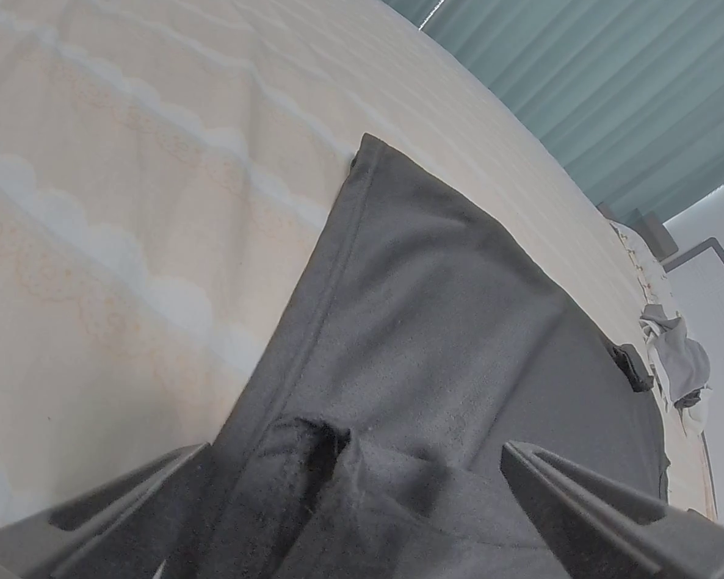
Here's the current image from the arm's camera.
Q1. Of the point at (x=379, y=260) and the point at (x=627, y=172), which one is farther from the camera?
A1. The point at (x=627, y=172).

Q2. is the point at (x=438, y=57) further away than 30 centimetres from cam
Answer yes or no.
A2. Yes.

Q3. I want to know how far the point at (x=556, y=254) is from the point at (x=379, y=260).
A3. ~34.1 centimetres.

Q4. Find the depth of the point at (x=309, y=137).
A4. ~18.5 centimetres.

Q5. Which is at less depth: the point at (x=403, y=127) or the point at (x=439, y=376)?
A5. The point at (x=439, y=376).

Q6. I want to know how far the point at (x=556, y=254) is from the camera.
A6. ~38.8 centimetres.

